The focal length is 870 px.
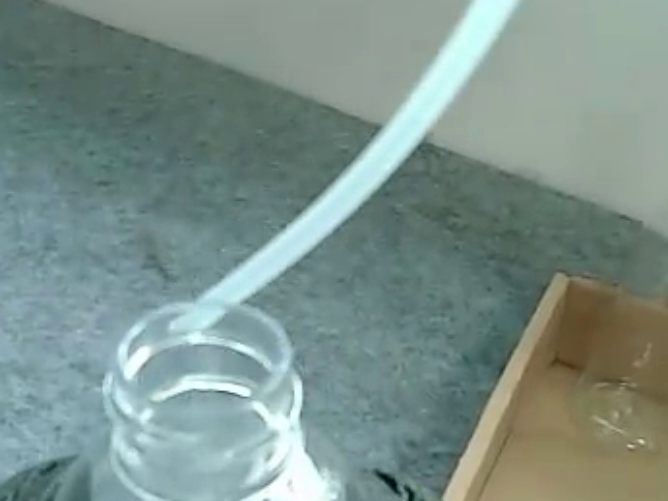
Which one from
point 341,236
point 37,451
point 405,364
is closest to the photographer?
point 37,451

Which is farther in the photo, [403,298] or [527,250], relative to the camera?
[527,250]

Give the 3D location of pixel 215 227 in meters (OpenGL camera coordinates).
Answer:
(-0.057, 0.011, -0.421)

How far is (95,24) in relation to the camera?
2.003 feet

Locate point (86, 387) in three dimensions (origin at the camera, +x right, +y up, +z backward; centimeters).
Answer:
(-9.4, -5.2, -32.1)

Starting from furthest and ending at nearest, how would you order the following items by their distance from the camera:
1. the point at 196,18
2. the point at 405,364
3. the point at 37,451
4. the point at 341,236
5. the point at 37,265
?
the point at 196,18, the point at 341,236, the point at 37,265, the point at 405,364, the point at 37,451

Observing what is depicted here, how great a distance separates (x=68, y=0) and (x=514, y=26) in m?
0.331

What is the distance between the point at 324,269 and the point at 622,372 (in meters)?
0.133

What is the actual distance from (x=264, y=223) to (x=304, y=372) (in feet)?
0.352

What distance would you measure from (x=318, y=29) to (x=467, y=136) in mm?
110

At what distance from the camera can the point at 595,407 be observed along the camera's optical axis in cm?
34.4

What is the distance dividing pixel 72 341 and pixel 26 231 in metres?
0.084

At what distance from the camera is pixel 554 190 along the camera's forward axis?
486 mm

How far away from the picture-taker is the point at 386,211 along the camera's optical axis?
449 millimetres

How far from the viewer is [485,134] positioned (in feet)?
1.647

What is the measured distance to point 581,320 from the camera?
0.350 metres

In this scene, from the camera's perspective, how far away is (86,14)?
62.5 centimetres

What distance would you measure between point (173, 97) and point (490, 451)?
0.328 metres

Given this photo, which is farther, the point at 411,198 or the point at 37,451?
the point at 411,198

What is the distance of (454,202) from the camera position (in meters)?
0.463

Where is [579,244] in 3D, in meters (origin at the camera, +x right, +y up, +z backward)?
(0.119, 0.002, -0.442)

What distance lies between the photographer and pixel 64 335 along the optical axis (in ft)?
1.129

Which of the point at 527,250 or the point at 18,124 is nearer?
the point at 527,250
